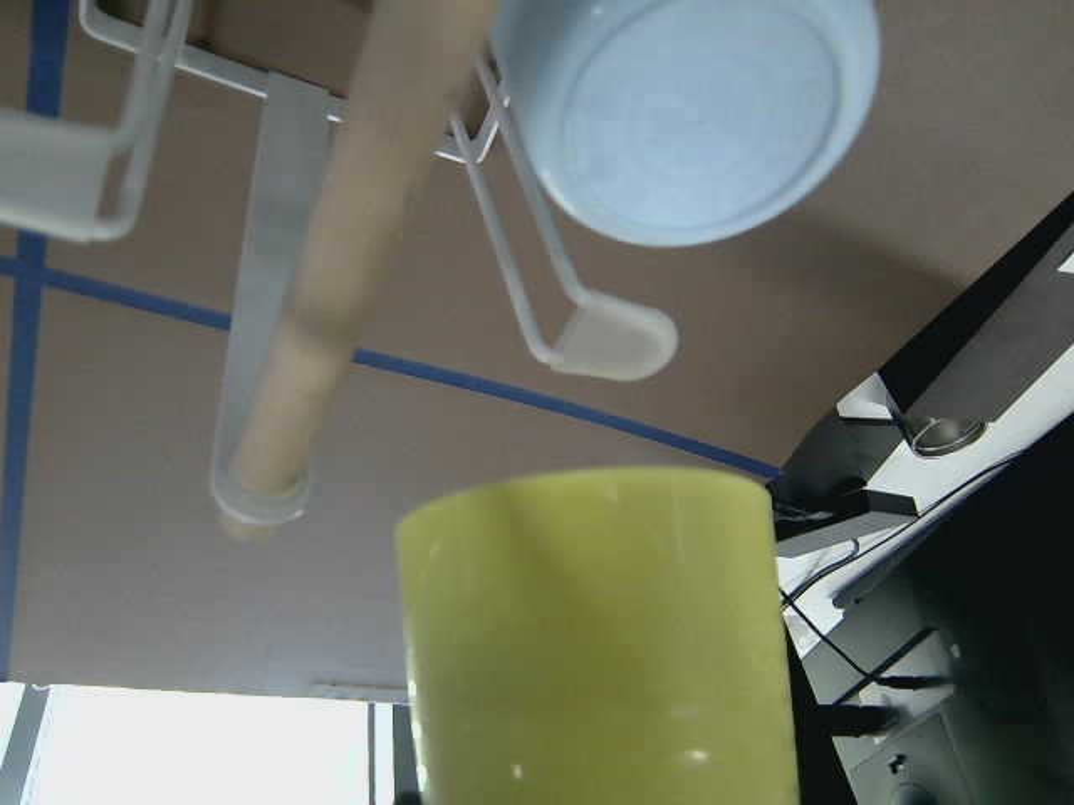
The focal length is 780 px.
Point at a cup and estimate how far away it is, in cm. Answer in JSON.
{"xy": [594, 624], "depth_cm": 11.9}
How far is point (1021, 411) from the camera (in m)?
0.655
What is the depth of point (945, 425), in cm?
55.7
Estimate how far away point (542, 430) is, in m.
0.426
